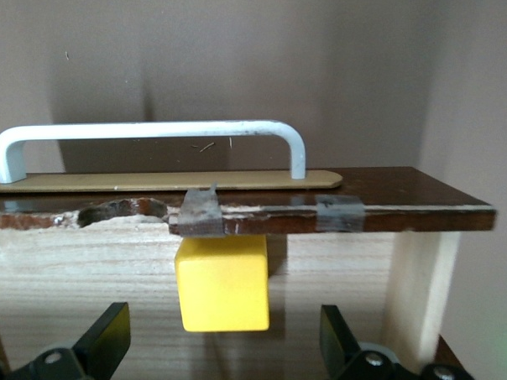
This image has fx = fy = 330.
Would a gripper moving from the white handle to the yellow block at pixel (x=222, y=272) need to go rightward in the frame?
yes
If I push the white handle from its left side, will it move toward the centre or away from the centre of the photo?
toward the centre
